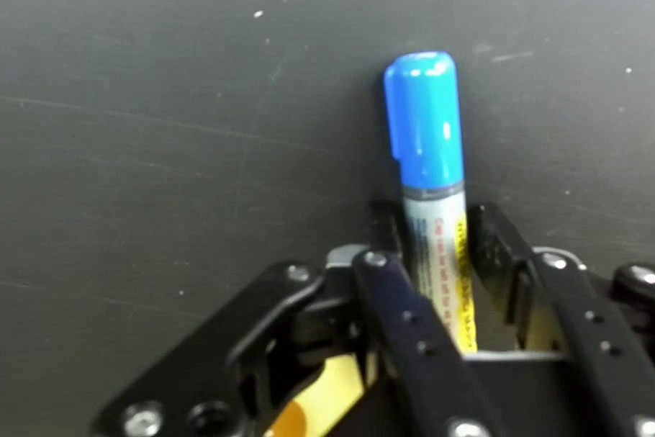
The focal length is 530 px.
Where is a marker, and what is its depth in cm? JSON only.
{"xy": [421, 83], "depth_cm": 14.1}
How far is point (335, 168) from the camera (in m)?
0.165
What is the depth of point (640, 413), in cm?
7.2
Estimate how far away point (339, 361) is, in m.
0.188
